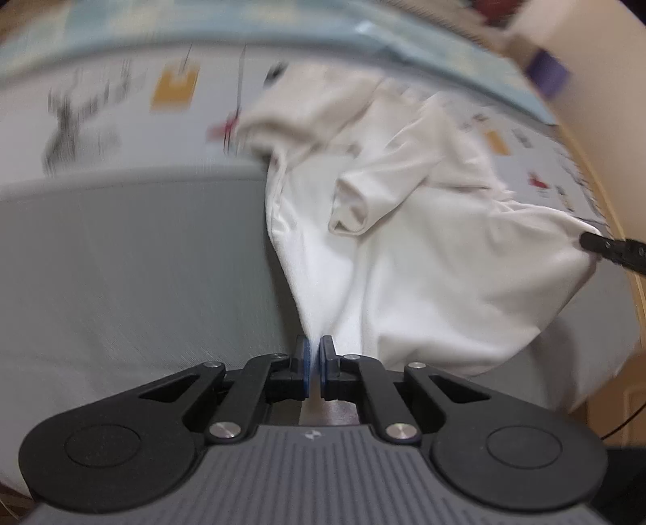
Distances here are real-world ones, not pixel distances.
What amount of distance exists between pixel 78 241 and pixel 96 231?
24mm

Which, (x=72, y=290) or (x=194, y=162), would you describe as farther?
(x=194, y=162)

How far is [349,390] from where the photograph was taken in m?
0.095

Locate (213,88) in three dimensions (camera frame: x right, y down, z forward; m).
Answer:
(-0.150, -0.271, 0.370)

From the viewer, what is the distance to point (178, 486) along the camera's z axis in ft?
0.142

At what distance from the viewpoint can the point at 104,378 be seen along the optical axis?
20.1 centimetres

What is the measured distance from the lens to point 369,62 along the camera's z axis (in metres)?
0.514

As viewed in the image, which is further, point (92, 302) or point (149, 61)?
point (149, 61)

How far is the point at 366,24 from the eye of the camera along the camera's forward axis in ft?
1.819

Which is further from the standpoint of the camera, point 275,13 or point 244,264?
point 275,13

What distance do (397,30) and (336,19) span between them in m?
0.185

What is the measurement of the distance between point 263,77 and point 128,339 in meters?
0.421

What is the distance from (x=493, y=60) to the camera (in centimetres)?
73.0

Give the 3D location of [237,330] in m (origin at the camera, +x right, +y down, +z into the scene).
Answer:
(-0.066, 0.051, 0.250)

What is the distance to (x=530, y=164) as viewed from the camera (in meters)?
0.528

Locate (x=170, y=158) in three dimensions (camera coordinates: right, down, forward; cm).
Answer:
(-16.8, -13.0, 30.4)

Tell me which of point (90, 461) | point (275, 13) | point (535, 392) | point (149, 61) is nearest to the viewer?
point (90, 461)

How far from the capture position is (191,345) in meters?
0.235

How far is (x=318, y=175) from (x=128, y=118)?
28.0 centimetres

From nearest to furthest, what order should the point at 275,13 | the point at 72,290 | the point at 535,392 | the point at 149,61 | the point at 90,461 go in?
1. the point at 90,461
2. the point at 72,290
3. the point at 535,392
4. the point at 149,61
5. the point at 275,13

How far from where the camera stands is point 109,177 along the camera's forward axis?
27.5 cm

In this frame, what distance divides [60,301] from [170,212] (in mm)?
148

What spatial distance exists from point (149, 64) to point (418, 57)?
22.90 inches
